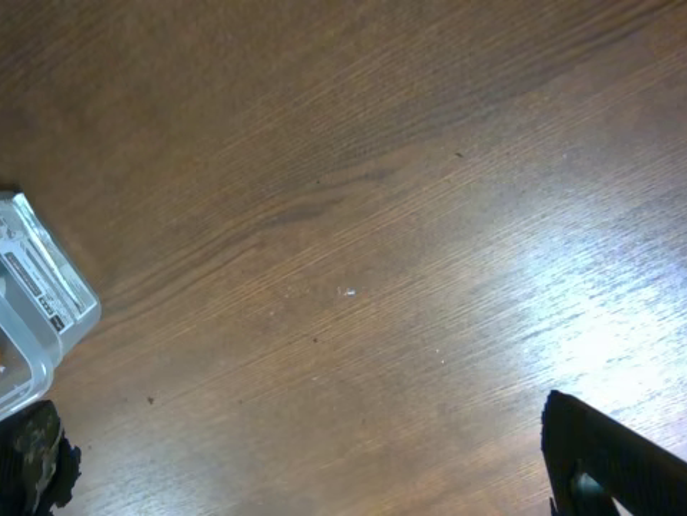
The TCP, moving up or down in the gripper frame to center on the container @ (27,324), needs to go 0.067 meters down.
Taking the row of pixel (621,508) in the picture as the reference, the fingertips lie above it.
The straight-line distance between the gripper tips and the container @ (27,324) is 0.210 meters.
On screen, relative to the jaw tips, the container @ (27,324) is higher.
